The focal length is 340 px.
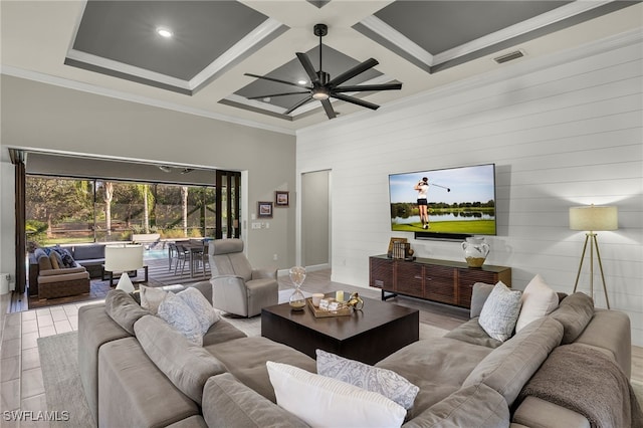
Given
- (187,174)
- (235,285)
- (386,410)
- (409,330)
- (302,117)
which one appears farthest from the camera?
(187,174)

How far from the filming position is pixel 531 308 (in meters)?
2.34

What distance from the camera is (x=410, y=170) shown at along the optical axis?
5312mm

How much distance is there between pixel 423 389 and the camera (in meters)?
1.73

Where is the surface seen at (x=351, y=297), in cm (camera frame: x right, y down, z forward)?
(29, 83, 332)

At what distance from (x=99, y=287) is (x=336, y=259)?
4367 millimetres

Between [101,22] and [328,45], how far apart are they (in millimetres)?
2417

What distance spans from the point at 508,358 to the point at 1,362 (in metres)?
3.96

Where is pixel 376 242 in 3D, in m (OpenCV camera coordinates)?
(0.95, 0.50, 5.81)

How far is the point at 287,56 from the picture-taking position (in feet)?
12.9

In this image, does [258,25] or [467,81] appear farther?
[467,81]

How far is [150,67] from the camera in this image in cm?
465

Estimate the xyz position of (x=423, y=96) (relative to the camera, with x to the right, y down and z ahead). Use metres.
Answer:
(1.55, -1.77, 5.09)

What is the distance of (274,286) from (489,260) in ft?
9.38

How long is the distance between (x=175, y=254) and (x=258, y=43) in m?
7.52

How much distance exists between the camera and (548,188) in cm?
394

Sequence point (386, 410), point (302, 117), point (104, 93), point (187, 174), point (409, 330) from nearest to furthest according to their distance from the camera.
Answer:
point (386, 410) < point (409, 330) < point (104, 93) < point (302, 117) < point (187, 174)

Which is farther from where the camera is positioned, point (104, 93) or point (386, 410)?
point (104, 93)

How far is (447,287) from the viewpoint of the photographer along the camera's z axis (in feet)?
14.2

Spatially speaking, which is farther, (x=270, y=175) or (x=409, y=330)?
(x=270, y=175)

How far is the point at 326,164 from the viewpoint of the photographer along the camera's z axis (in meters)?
6.70

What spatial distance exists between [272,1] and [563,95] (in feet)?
11.0

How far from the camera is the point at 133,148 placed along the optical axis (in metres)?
5.22
